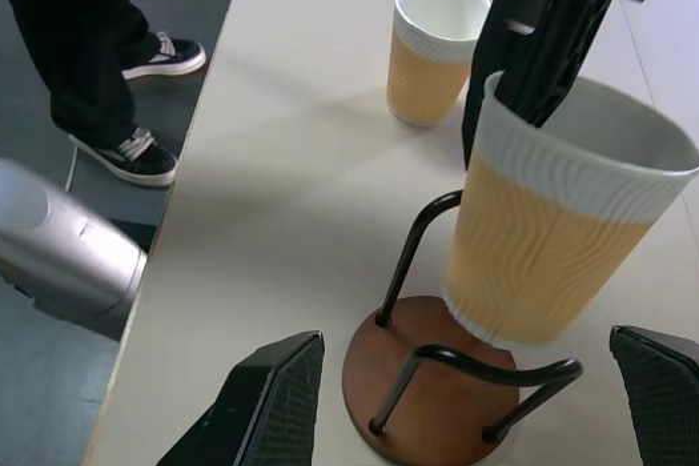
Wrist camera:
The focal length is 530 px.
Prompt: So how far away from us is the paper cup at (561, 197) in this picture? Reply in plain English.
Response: Somewhere near 15.8cm.

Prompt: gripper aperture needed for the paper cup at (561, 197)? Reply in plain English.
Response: Roughly 6.1cm.

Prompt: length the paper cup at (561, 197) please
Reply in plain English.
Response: Looks like 10.0cm.

